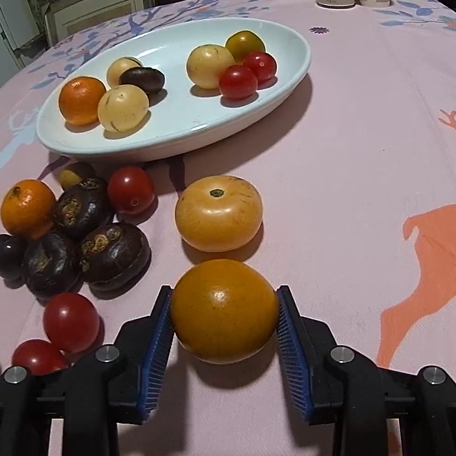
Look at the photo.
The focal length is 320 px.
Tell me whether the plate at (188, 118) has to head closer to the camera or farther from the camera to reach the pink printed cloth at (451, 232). Closer
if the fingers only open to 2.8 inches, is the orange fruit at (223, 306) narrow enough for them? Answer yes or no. Yes
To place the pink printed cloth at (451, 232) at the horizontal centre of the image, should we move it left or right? Left
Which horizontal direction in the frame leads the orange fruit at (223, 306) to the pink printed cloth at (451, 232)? Right
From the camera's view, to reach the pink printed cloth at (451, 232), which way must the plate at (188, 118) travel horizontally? Right
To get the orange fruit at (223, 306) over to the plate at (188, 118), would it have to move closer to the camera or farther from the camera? Farther
